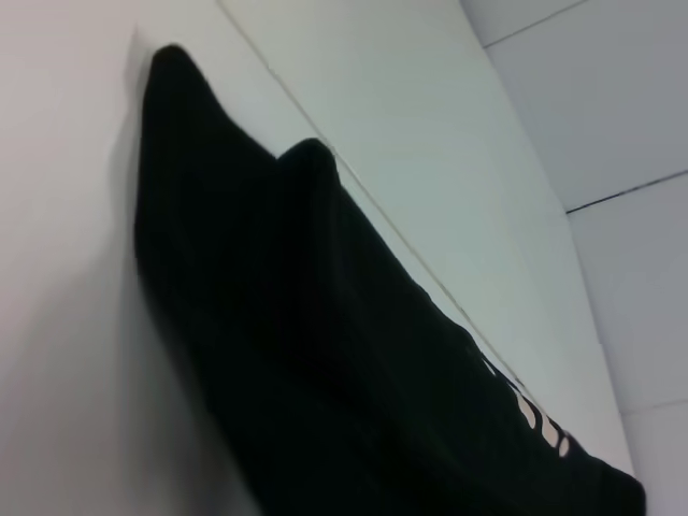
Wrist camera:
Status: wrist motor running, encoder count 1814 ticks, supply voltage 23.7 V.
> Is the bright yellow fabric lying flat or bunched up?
The fabric is bunched up, but it is very dark, nearly black, rather than bright yellow.
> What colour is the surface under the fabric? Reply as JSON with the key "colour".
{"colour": "white"}
> Range to the spot near (547, 426)? Use a full sentence.
In camera coordinates, the spot near (547, 426) has a depth of 0.444 m.
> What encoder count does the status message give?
The encoder count is 1814 ticks.
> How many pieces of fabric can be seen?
Just one
> Does the black shirt near (324, 367) fall at a range of less than 0.1 m from the camera? (Y/N)
N
